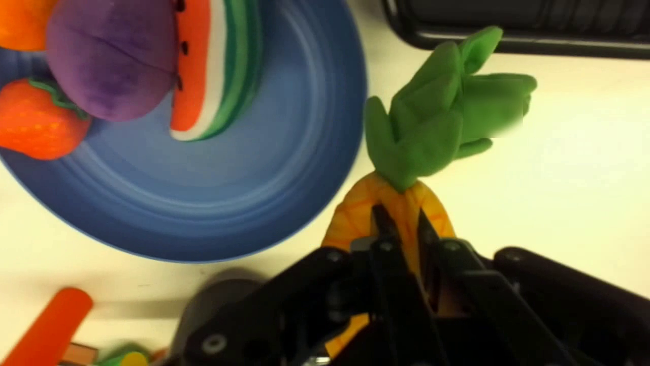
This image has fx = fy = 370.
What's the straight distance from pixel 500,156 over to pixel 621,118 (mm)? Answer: About 98 millimetres
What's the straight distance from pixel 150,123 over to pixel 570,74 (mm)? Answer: About 319 millimetres
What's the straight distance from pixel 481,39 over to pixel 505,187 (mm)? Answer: About 194 millimetres
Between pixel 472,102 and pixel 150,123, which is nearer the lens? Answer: Pixel 472,102
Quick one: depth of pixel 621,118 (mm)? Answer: About 303 millimetres
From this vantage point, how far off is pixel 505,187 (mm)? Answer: About 327 millimetres
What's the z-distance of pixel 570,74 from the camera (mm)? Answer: About 284 millimetres
